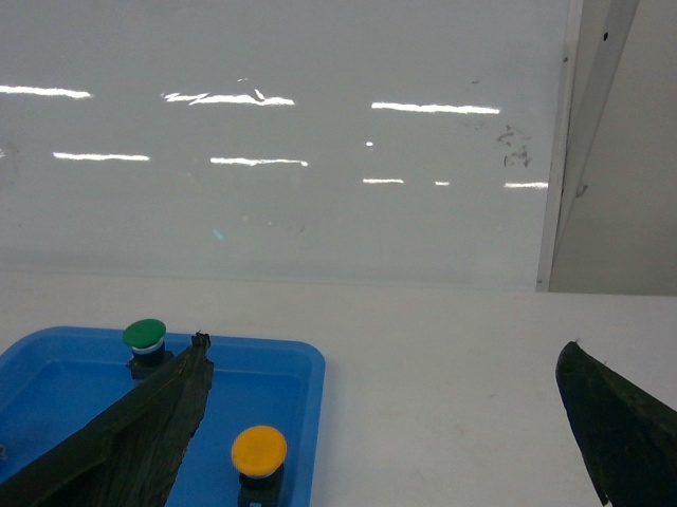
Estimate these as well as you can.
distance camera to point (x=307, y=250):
628 millimetres
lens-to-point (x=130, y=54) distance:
565 millimetres
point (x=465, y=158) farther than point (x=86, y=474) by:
544 millimetres
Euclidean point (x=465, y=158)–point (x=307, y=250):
267 millimetres
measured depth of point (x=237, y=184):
606 millimetres
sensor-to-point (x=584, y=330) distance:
554 millimetres
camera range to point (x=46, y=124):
587 millimetres
